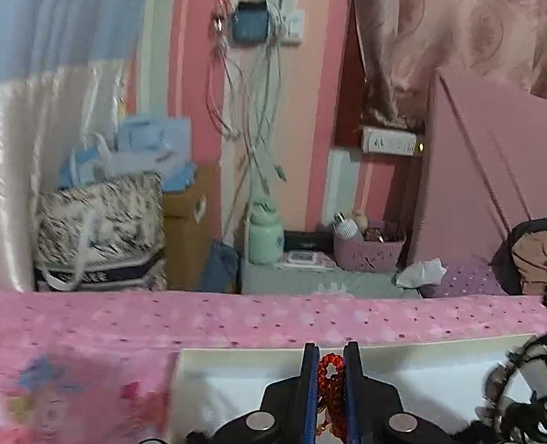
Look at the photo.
Looking at this photo, would you say the white tray at x=238, y=360 is nearer to the camera than the spot at x=91, y=64?
(A) No
(B) Yes
B
Camera-to-spot at x=506, y=55 range?
(A) 0.45 m
(B) 0.77 m
B
Estimate how far the spot at x=339, y=164 lies from the white tray at x=238, y=360 in the physical scene.
(A) 0.36 m
(B) 0.77 m
(C) 0.17 m
B
